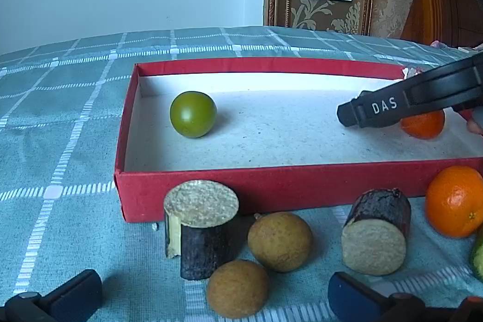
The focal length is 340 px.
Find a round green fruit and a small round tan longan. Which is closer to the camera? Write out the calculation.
Round green fruit: at (193, 111), depth ≈ 23.4 cm
Small round tan longan: at (237, 292), depth ≈ 13.1 cm
Comparison: 13.1 < 23.4
Closer to the camera: small round tan longan
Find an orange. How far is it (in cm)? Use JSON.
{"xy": [457, 198], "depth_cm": 15.8}
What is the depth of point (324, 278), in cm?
15.7
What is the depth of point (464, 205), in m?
0.16
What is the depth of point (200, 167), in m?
0.22
